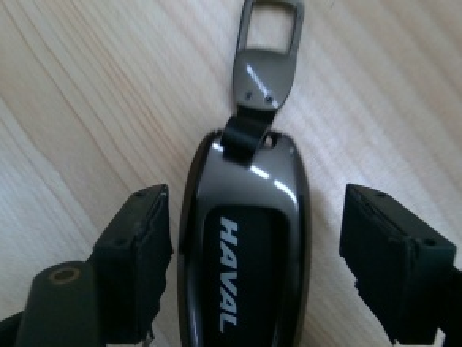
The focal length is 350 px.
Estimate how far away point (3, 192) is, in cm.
12.3
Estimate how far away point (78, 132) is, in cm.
12.3
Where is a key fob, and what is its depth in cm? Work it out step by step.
Pixel: (246, 262)
Endpoints: (187, 189), (307, 189)
Apparent size = 307 - 187 = 120 px
Real size ≈ 3.6 cm
Distance from the camera = focal length · real size / apparent size = 350 · 3.6 / 120 = 10.5 cm
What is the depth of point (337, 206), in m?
0.121
